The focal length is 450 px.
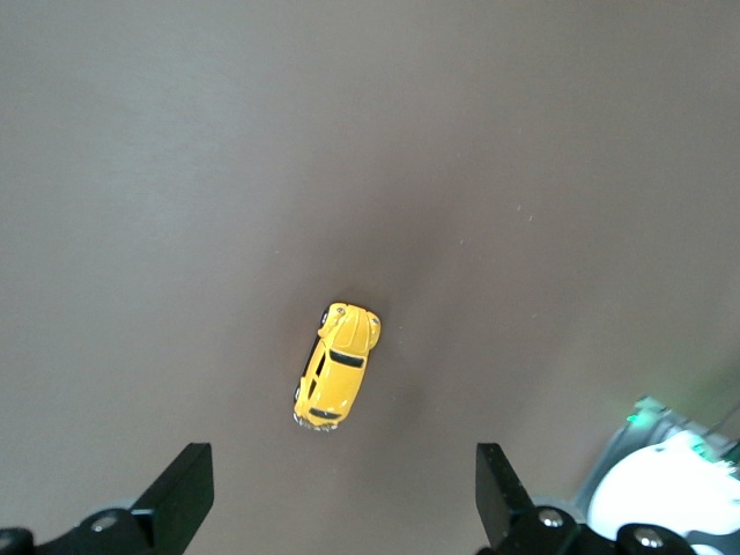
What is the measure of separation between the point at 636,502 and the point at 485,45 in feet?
1.510

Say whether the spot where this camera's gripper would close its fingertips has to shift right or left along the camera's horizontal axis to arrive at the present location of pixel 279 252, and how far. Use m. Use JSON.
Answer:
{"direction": "left", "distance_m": 0.065}

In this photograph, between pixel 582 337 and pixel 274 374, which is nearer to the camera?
pixel 274 374

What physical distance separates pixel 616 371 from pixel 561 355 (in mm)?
76

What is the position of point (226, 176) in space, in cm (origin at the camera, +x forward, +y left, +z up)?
(33.7, 11.1, 8.0)

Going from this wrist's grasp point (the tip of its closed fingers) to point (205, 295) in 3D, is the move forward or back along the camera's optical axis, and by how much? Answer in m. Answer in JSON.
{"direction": "forward", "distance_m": 0.188}

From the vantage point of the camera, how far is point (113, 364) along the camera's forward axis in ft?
1.133

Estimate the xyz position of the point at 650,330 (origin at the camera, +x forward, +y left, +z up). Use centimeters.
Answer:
(47.3, -29.5, -5.1)

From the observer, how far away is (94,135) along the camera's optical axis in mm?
310

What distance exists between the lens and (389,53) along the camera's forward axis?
1.142 ft

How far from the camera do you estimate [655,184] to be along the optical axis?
0.436 meters

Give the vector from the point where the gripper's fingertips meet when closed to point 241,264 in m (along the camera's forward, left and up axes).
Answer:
(0.190, 0.094, 0.077)

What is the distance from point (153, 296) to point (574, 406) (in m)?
0.418

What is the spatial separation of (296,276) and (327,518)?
0.773 ft

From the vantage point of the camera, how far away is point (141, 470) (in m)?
0.368

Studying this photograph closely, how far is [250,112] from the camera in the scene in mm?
332

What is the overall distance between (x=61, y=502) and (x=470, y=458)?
360 mm

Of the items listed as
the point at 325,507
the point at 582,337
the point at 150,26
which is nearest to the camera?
the point at 150,26

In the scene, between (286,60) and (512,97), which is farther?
(512,97)

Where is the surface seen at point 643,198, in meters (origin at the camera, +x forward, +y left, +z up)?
(0.436, -0.265, 0.083)

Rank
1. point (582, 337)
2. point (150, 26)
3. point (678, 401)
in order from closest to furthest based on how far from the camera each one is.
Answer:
point (150, 26), point (582, 337), point (678, 401)

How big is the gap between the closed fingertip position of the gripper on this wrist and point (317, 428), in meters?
0.239

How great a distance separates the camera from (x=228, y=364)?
36.8cm

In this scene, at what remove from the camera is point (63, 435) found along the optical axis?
34.7 centimetres

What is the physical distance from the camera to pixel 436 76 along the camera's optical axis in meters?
0.361

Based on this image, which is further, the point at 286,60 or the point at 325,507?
the point at 325,507

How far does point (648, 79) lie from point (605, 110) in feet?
0.172
